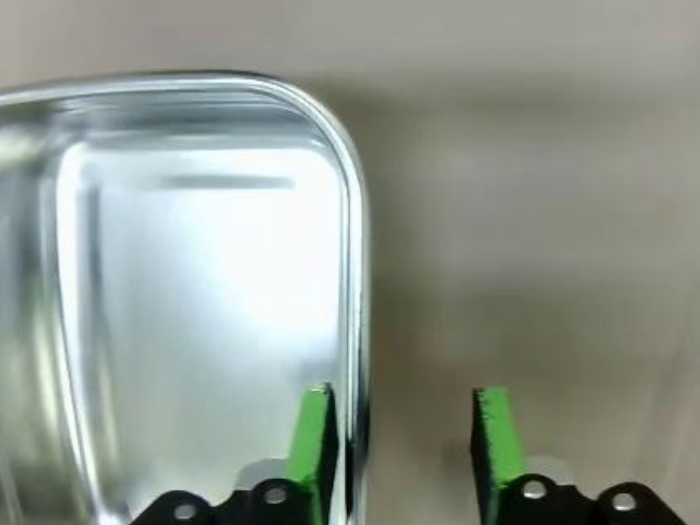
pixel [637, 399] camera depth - 17.3 centimetres
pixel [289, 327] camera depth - 18.6 centimetres
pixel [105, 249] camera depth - 19.1 centimetres
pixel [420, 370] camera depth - 18.2 centimetres
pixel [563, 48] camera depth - 16.0 centimetres
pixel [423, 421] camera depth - 18.5 centimetres
